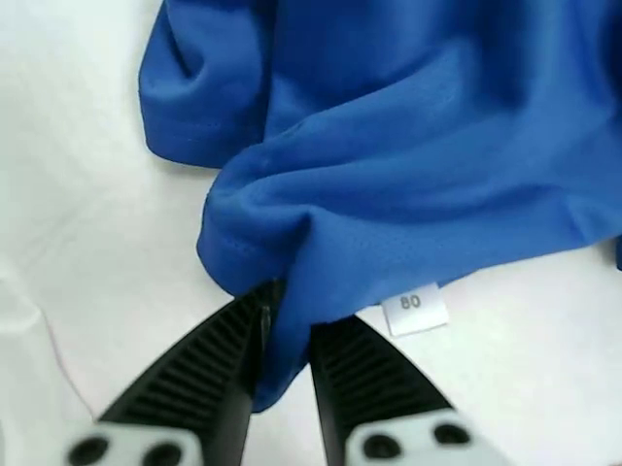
Is the spot at pixel [12, 66] less than 300mm away from where the picture was taken?
yes
How far off is the spot at pixel [605, 347] from whoever took this picture? Measure in mm.
175
How far is the spot at pixel [362, 374] to the spot at pixel [36, 252]? Measure in mm.
166
Need depth of the spot at pixel [15, 299] from the camera. Measure in mm.
201
Pick the nearer of the spot at pixel [36, 252] and the spot at pixel [362, 374].
spot at pixel [362, 374]
